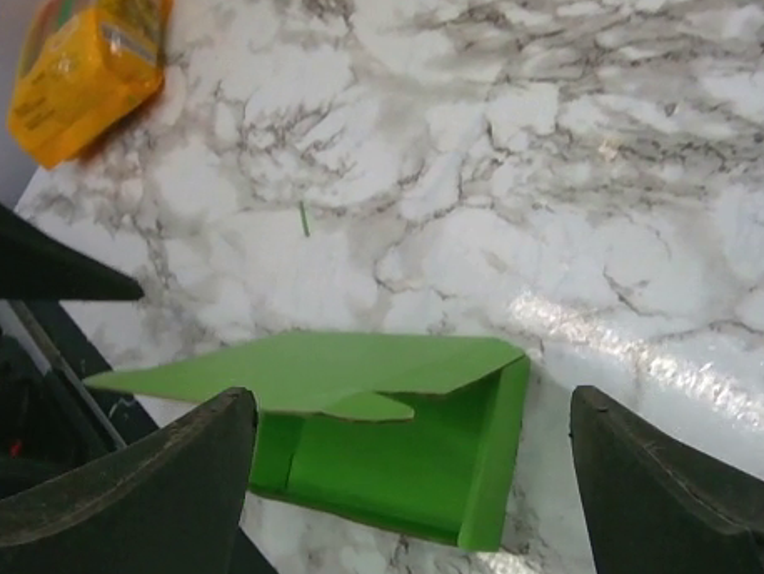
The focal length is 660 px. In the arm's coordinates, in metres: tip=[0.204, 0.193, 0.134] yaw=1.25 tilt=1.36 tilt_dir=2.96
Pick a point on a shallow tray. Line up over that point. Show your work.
Shallow tray: at (399, 473)
Where the gripper would land: (602, 487)
Gap right in the picture ~ -0.093 m
Gap up in the picture ~ 0.016 m
Picture right, in the arm's axes = (cos(yaw), sin(yaw)) = (cos(1.25), sin(1.25)) = (0.315, 0.949)
Picture up, in the arm's axes = (-sin(yaw), cos(yaw)) = (-0.949, 0.315)
Move = gap right * picture right + gap up * picture up = -0.093 * (0.315, 0.949) + 0.016 * (-0.949, 0.315) = (-0.044, -0.083) m
Goal = tip + move = (0.204, 0.193) + (-0.044, -0.083) = (0.160, 0.110) m
Length of the move = sqrt((-0.044)**2 + (-0.083)**2) = 0.094 m
Lined up to begin with (within 0.02 m)? 0.094 >= 0.02, so no
